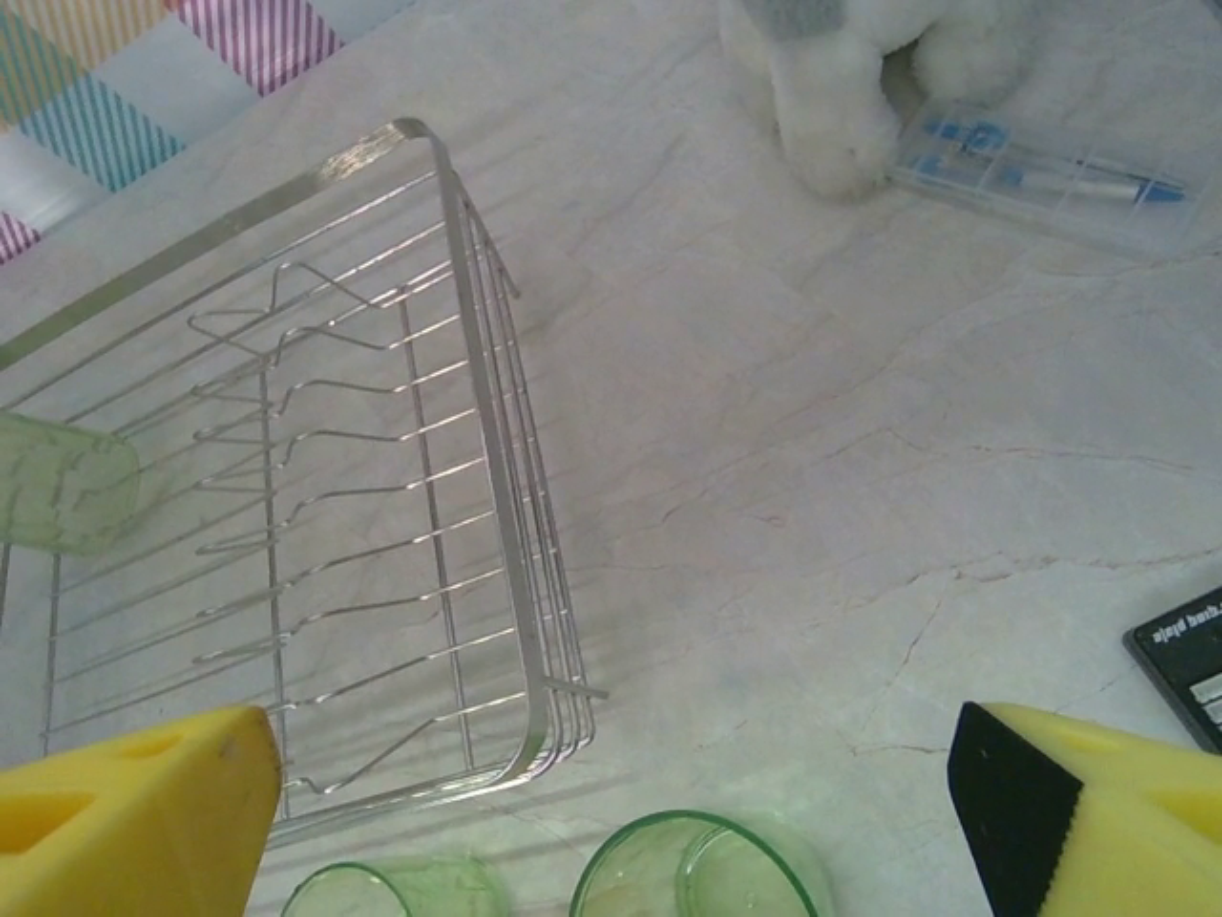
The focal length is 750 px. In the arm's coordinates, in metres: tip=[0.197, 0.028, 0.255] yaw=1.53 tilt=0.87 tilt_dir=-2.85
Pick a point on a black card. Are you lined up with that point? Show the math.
Black card: pixel (1184, 660)
Going straight down, the gripper lands at: (828, 736)
Error right in the image ≈ 0.124 m
Error up in the image ≈ 0.023 m
Image right, in the arm's axes = (cos(yaw), sin(yaw)) = (cos(1.53), sin(1.53)) = (0.041, 0.999)
Image up, in the arm's axes = (-sin(yaw), cos(yaw)) = (-0.999, 0.041)
Move = error right * image right + error up * image up = 0.124 * (0.041, 0.999) + 0.023 * (-0.999, 0.041) = (-0.018, 0.125) m
Target = tip + move = (0.197, 0.028) + (-0.018, 0.125) = (0.179, 0.153) m
Length of the move = sqrt((-0.018)^2 + 0.125^2) = 0.126 m
Lined up (within 0.02 m)? 0.126 >= 0.02, so no
